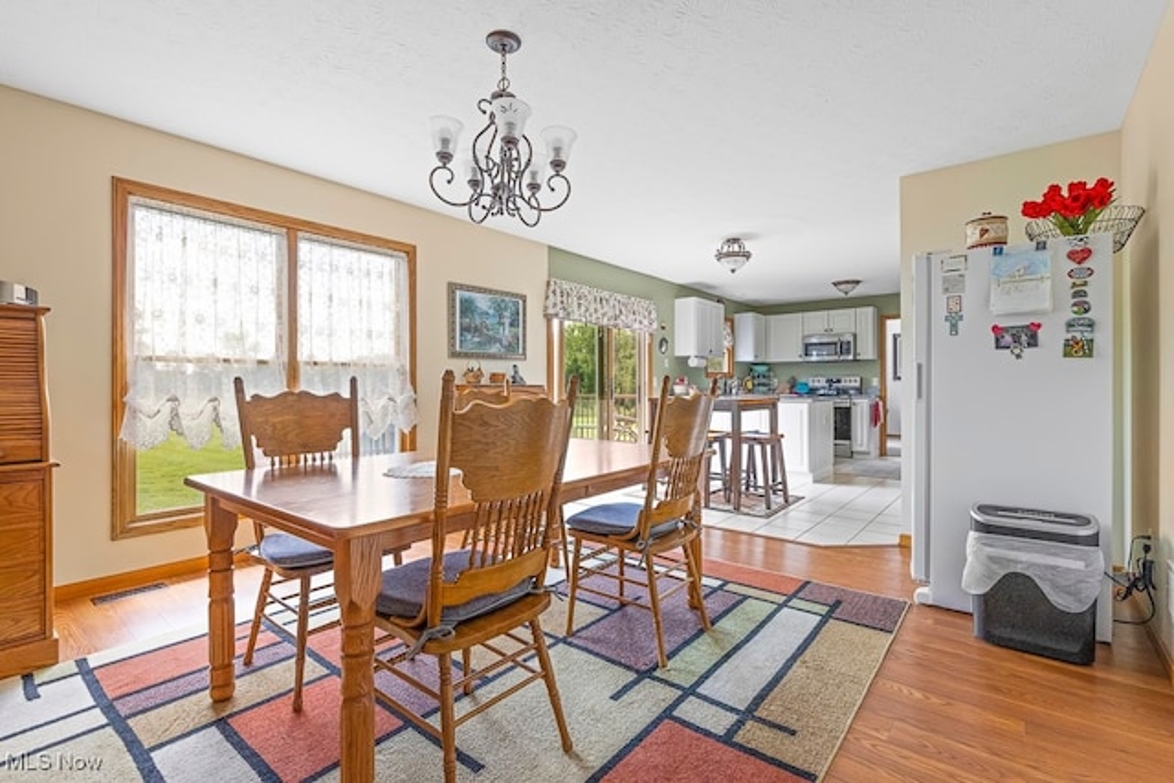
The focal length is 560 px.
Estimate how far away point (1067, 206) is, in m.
2.289
